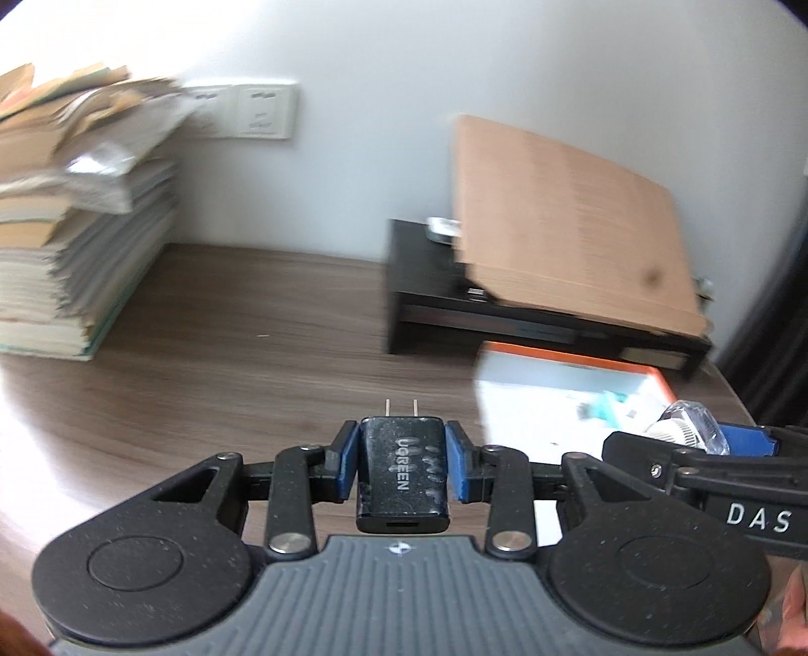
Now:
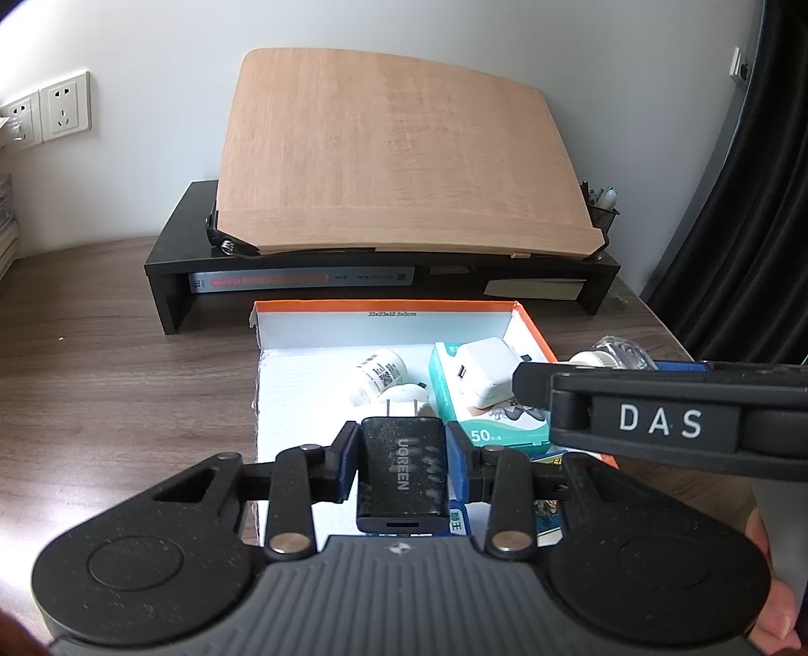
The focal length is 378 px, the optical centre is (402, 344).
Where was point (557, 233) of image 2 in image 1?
[683, 319]
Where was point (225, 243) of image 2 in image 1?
[472, 290]
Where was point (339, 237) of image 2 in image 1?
[557, 304]
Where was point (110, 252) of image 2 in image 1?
[291, 261]
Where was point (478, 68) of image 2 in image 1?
[628, 167]
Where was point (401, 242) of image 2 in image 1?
[595, 314]
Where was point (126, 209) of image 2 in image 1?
[310, 224]
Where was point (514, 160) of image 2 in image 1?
[655, 254]
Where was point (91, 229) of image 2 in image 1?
[265, 234]
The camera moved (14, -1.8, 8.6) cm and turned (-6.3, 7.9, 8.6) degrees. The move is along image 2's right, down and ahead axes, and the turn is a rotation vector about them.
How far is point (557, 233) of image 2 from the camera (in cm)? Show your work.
In image 1: (683, 319)
Lens distortion: too large to triangulate
Depth ≈ 33.8 cm
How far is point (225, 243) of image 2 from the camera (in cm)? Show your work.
In image 1: (472, 290)
Lens distortion: too large to triangulate
Depth ≈ 24.8 cm
